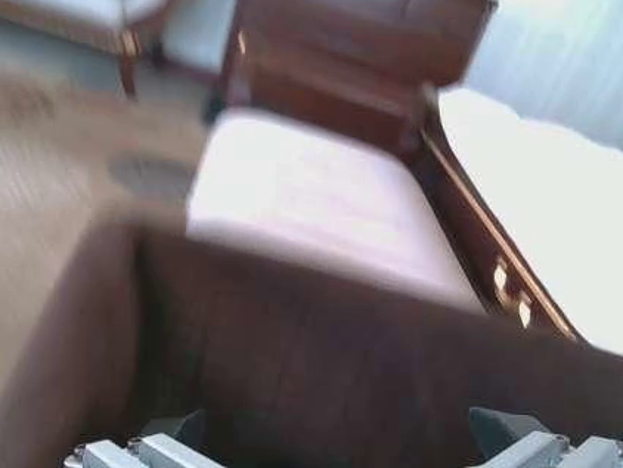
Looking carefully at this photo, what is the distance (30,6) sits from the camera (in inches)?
91.82

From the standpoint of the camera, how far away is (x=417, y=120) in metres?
1.500

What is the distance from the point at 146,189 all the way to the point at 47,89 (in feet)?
2.660

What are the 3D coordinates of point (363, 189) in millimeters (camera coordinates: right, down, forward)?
(100, -83, 1130)

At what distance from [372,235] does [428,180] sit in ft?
1.742

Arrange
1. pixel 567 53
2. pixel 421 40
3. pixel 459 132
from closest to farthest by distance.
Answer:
pixel 459 132
pixel 421 40
pixel 567 53

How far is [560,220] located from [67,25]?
7.192 feet

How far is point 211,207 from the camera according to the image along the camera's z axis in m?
0.914

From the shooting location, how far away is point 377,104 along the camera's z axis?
1.443 metres

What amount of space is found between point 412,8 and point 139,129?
1.359 meters

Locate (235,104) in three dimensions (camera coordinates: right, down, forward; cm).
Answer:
(-18.3, -30.9, 143.3)

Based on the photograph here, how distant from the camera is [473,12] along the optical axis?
277.1 cm

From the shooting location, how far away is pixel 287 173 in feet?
3.549

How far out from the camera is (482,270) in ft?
3.376

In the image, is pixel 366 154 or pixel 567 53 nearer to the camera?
pixel 366 154

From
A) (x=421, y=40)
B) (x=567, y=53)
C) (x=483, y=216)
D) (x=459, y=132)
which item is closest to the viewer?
(x=483, y=216)

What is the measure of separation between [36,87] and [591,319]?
2.239 meters

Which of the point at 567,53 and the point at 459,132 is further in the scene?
the point at 567,53

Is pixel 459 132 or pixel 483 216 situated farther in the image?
pixel 459 132

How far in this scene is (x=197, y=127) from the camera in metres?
2.522

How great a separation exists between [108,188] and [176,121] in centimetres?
79.7

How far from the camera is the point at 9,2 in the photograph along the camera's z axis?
7.588 ft

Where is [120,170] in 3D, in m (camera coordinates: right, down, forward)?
(-0.622, -0.204, 1.915)
